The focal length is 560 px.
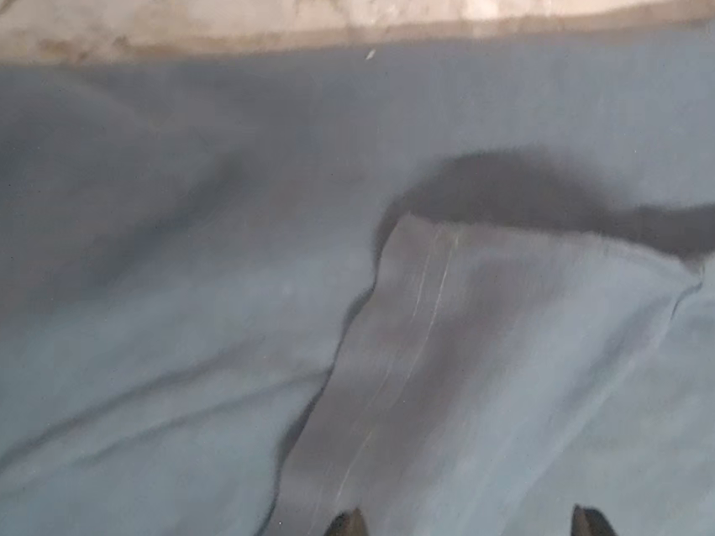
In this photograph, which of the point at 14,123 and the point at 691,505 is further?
the point at 691,505

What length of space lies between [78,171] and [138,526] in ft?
0.305

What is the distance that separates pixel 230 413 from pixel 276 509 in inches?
1.18

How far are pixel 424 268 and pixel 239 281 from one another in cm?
5.6

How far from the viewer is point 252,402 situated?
0.180 m

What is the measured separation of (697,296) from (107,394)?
19.6cm

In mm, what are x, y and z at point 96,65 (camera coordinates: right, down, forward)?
(-71, -54, 176)

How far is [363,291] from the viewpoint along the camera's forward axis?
18.3cm

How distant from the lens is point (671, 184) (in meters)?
0.193

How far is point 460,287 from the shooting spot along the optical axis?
183 millimetres

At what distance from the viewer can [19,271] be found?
0.174 metres

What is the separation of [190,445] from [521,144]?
0.440 ft

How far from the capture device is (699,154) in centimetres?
19.4

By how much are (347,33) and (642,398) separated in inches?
6.16

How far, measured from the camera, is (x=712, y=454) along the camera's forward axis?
0.194 m

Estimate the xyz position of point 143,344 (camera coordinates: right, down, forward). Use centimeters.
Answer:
(-5.7, 1.9, 17.7)

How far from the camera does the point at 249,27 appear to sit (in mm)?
179

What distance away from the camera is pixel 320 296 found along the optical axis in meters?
0.182

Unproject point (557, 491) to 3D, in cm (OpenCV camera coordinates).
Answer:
(6.9, 7.1, 18.9)
